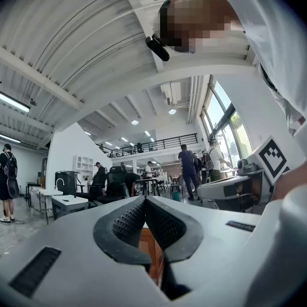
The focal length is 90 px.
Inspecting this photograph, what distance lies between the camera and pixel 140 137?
8.534 meters

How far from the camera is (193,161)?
289.8cm

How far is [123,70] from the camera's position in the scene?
1.266 m

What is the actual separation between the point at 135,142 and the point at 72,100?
7179mm

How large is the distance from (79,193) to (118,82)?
274.5 centimetres

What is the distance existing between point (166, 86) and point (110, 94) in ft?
13.712

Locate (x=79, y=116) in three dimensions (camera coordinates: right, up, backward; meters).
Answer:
(-1.962, 0.994, -1.838)

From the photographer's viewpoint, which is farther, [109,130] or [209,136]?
[109,130]

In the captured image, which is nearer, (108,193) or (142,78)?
(142,78)

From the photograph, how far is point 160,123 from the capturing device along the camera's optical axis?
25.804 ft

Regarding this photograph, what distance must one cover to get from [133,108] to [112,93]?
6000 millimetres

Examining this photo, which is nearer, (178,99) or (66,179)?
(66,179)

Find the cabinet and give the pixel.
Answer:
(148, 246)

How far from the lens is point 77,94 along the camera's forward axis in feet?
4.818

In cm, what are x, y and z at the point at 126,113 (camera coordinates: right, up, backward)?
(-233.4, 357.7, -742.0)

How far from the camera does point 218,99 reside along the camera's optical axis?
3273 mm

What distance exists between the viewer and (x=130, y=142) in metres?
8.659

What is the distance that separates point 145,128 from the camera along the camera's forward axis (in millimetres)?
8058
